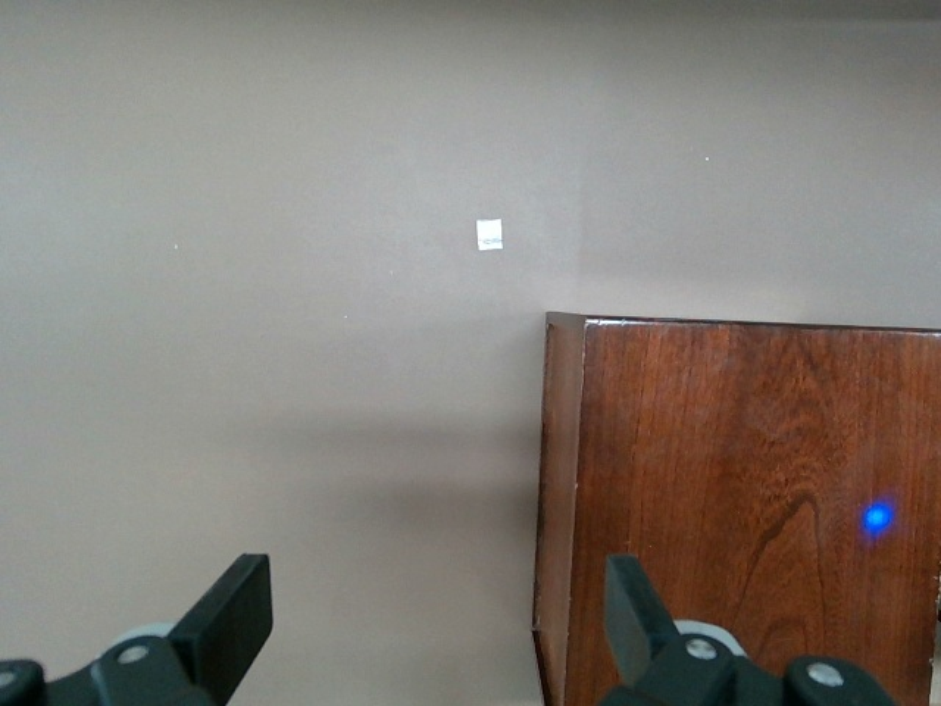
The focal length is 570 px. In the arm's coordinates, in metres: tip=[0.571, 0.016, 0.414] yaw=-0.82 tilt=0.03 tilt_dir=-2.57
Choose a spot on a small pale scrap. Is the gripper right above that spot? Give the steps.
Small pale scrap: pixel (488, 228)
Where the gripper would land: (467, 373)
Offset right in the image: about 0.023 m
Offset up in the image: about 0.144 m
Image right, in the arm's axes = (cos(yaw), sin(yaw)) = (cos(-0.82), sin(-0.82)) = (0.682, -0.731)
Image up, in the arm's axes = (-sin(yaw), cos(yaw)) = (0.731, 0.682)
Move = offset right * image right + offset up * image up = 0.023 * (0.682, -0.731) + 0.144 * (0.731, 0.682) = (0.121, 0.081) m
New position = tip + move = (0.571, 0.016) + (0.121, 0.081) = (0.692, 0.097) m
Length of the move = sqrt(0.121^2 + 0.081^2) = 0.146 m
Lined up (within 0.02 m)? 0.146 >= 0.02, so no
